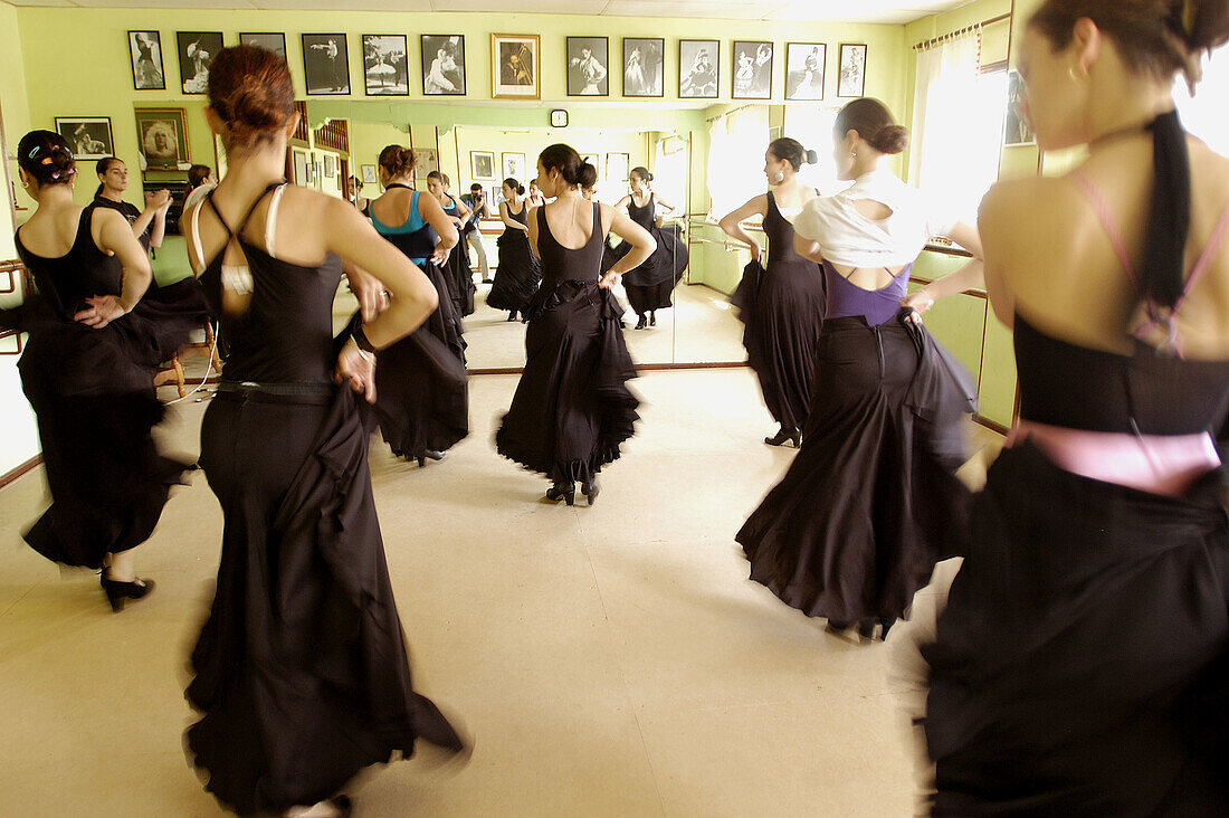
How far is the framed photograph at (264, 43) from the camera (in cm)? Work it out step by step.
Endpoints: (239, 34), (286, 51)
Actual size ≈ 37.1 cm
Size in pixels = √((286 - 239)² + (51 - 34)²) = 50 px
Focal length ≈ 840 px
Depth = focal length · actual size / size in pixels = 840 · 37.1 / 50 = 623.3 cm
